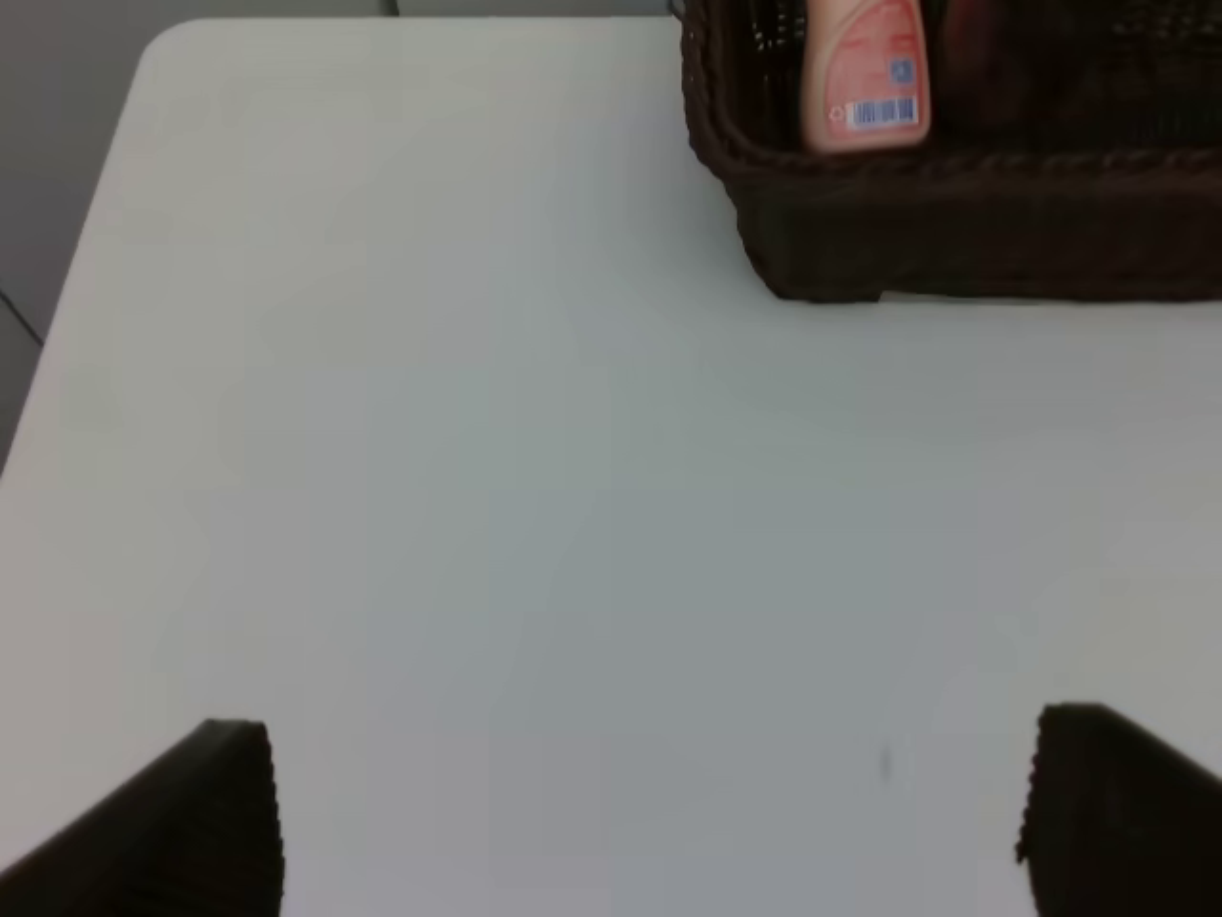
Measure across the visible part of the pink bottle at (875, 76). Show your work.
True size: about 5.1 cm
Edges: (802, 76), (927, 76)
Apparent size = 927 - 802 = 125 px
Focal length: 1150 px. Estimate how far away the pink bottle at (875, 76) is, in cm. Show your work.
Distance from the camera = focal length * true size / apparent size = 1150 * 5.1 / 125 = 46.9 cm
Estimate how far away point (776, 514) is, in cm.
44.4
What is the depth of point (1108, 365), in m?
0.47
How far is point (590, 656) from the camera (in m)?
0.42
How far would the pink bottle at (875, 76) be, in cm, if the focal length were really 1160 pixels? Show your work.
Distance from the camera = focal length * true size / apparent size = 1160 * 5.1 / 125 = 47.3 cm
